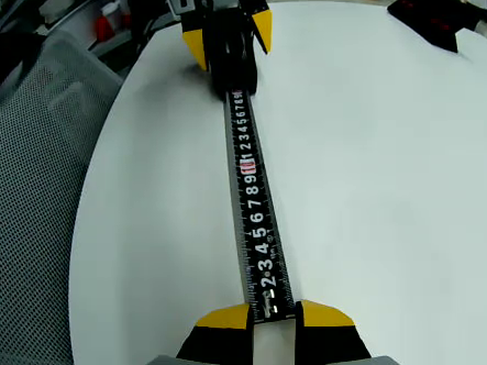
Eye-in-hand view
Operator: Determine the physical width of the tape measure at (x=264, y=271). I need it in centimetres.
Robot: 2.5
Operator: Guess how far the tape measure at (x=264, y=271) is from the lens. I need it in centimetres.
Robot: 12.4
